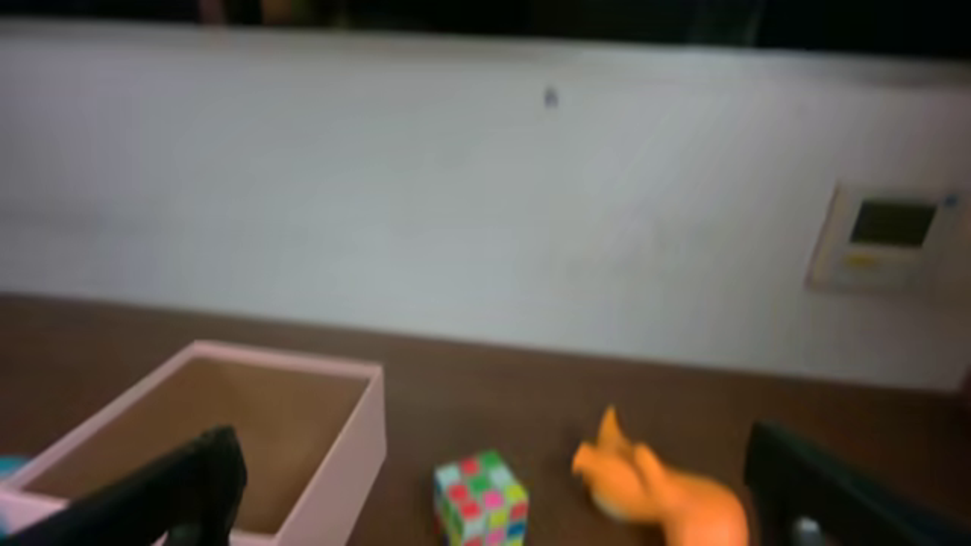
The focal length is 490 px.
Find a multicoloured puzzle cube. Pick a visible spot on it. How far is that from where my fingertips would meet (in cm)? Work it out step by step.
Where the fingertips would meet: at (480, 452), depth ≈ 9.5 cm
Multicoloured puzzle cube: at (480, 493), depth ≈ 37.2 cm
Ahead = object depth − fingertip depth = 37.2 − 9.5 = 27.7 cm
Right of the fingertips ≈ -0.1 cm
Down from the fingertips ≈ 13.4 cm
Total distance = √(ahead² + right² + down²) = √(27.7² + (-0.1)² + 13.4²) = 30.8 cm
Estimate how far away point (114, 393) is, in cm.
54.0
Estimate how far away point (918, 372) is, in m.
0.640
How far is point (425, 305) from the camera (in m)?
0.700
